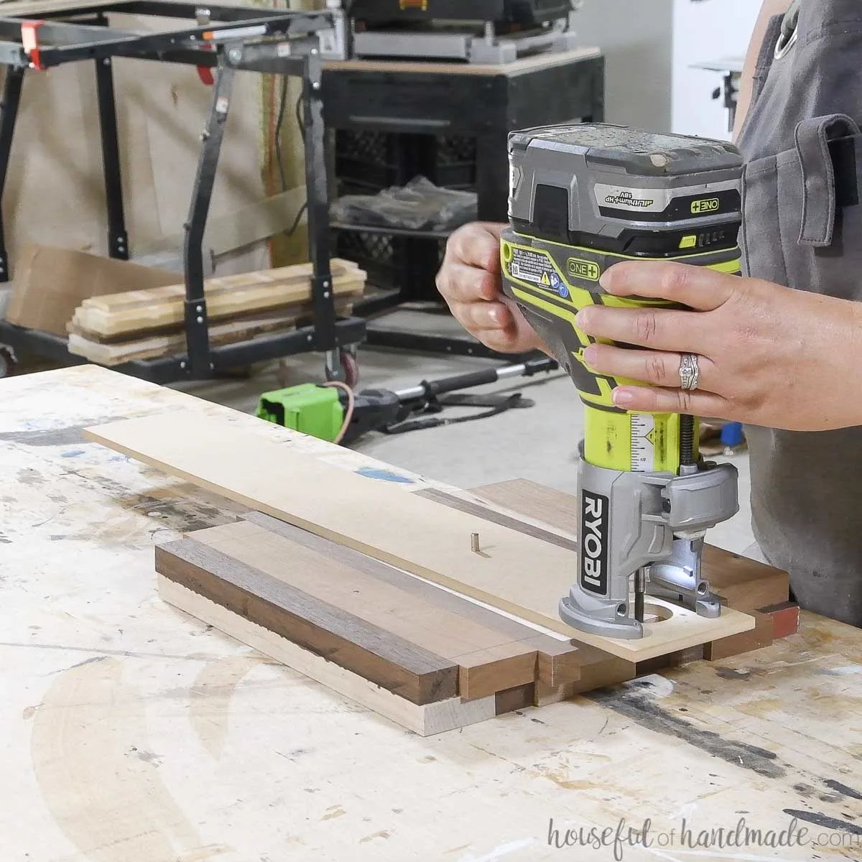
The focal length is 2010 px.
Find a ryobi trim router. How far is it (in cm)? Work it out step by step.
Position in the image: (559, 279)
Edges: (600, 124), (642, 634)
Size in the image = sqrt((642 - 600)^2 + (634 - 124)^2) = 512 px
True size ≈ 25.4 cm
Depth = focal length * true size / size in the image = 2010 * 25.4 / 512 = 99.7 cm
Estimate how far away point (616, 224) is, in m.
0.959
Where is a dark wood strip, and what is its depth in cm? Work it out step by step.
Position in the image: (534, 641)
Edges: (247, 512), (578, 675)
Size in the image = sqrt((578 - 247)^2 + (675 - 512)^2) = 369 px
True size ≈ 19.9 cm
Depth = focal length * true size / size in the image = 2010 * 19.9 / 369 = 108.4 cm
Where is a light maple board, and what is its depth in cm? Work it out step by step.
Position in the image: (389, 525)
Edges: (85, 432), (746, 628)
Size in the image = sqrt((746 - 85)^2 + (628 - 432)^2) = 689 px
True size ≈ 41.6 cm
Depth = focal length * true size / size in the image = 2010 * 41.6 / 689 = 121.4 cm
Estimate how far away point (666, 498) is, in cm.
99.5
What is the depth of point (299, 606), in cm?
108.3
